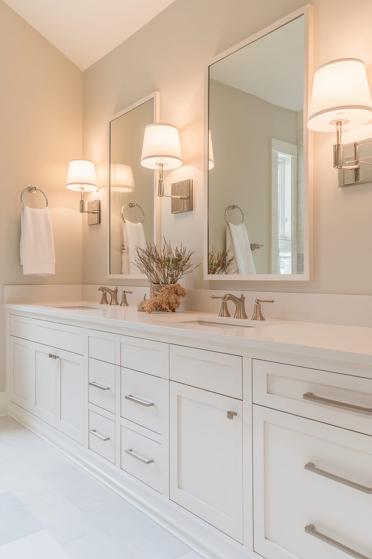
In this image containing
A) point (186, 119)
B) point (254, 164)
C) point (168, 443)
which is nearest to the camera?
point (168, 443)

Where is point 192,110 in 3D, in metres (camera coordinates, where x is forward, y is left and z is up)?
(2.25, -0.03, 0.91)

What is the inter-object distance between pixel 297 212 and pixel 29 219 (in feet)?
6.05

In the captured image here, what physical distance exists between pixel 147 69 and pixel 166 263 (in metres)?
1.28

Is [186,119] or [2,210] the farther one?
[2,210]

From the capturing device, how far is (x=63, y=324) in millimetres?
2170

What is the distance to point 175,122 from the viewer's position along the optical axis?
236 cm

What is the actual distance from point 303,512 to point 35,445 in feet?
5.45

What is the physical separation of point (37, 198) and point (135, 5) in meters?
1.37

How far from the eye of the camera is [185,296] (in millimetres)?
2186

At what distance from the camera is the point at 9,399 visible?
2775mm

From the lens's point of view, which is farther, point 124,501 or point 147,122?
point 147,122

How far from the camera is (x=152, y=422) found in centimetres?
157

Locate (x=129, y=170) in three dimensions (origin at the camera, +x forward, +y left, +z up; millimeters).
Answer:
(2689, 363, 694)

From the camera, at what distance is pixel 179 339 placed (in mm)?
1461

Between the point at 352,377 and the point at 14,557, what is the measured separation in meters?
1.21

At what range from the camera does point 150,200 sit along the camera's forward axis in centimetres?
251

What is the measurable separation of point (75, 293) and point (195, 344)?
1.98 metres

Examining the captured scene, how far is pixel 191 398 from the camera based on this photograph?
1.41 metres

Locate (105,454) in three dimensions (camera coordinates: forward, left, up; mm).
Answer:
(1840, 351, -766)

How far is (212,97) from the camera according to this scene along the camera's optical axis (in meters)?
2.11

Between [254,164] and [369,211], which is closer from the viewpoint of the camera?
[369,211]

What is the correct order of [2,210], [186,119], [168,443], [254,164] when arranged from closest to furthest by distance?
[168,443], [254,164], [186,119], [2,210]
